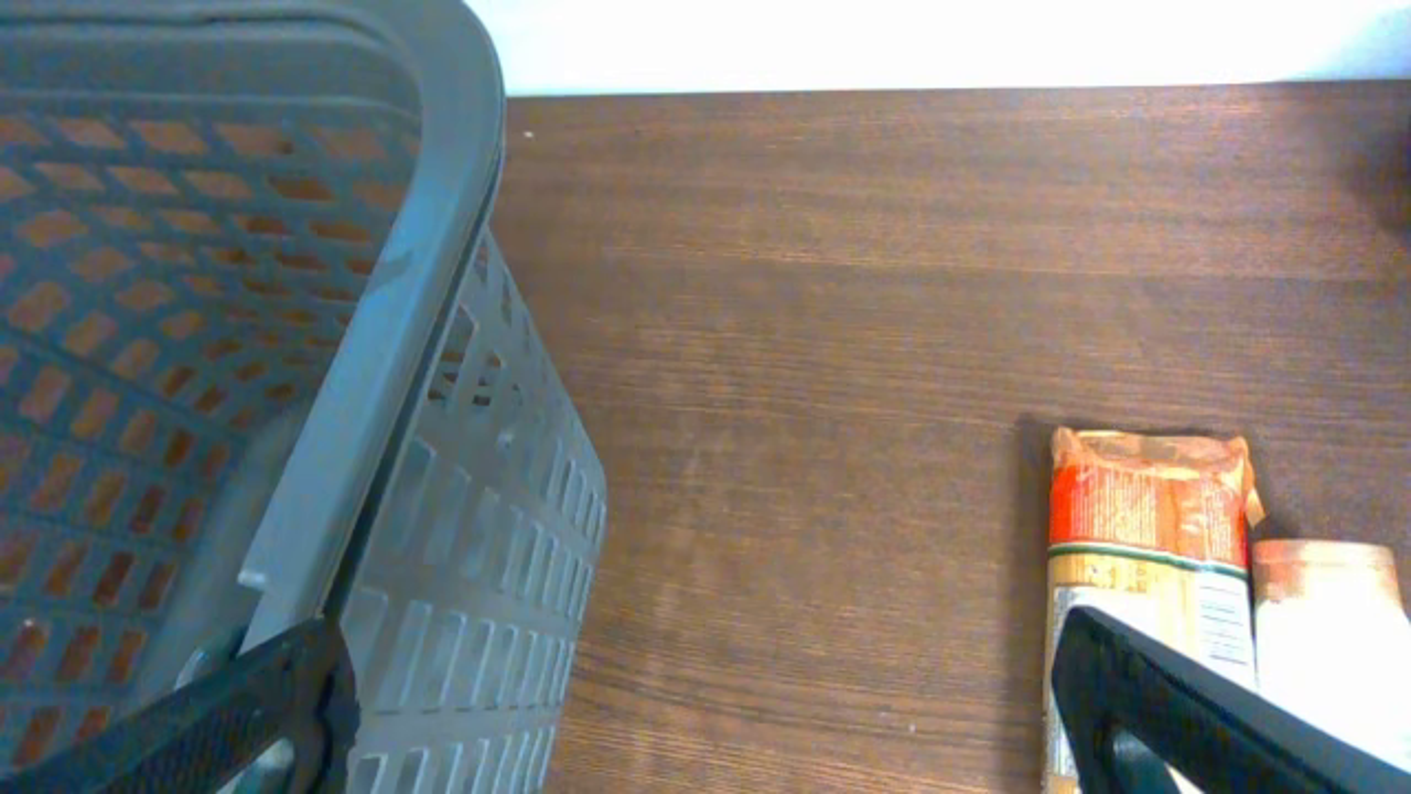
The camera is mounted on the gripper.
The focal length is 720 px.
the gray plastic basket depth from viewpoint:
416 mm.
